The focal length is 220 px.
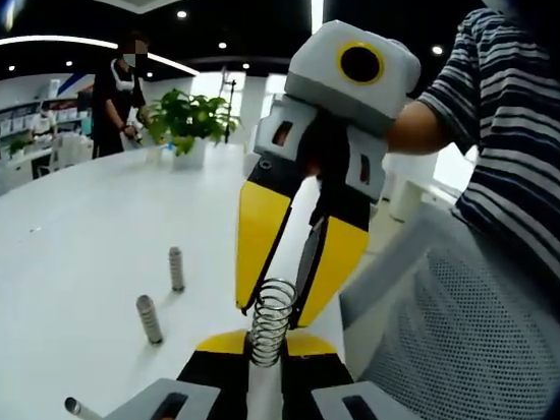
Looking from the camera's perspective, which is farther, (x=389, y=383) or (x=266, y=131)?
(x=389, y=383)

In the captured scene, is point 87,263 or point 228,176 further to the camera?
point 228,176

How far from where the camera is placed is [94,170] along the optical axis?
2.114 ft

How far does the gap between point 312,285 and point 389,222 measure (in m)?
3.478

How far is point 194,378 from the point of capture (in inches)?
2.05

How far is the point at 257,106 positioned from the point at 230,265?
15.788ft

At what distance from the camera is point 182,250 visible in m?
0.291

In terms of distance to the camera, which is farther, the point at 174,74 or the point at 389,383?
the point at 174,74

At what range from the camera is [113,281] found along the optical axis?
0.197 meters

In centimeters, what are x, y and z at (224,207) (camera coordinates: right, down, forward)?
(-12.3, -0.6, 47.1)

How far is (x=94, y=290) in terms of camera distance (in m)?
0.172

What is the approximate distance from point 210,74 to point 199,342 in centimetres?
552.0

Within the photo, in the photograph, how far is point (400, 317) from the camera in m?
0.205

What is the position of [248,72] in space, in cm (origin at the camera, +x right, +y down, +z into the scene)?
(-66.1, -317.3, 419.2)

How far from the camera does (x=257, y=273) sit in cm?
7.2

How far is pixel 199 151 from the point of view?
77.3 cm

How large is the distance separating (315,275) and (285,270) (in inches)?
8.92
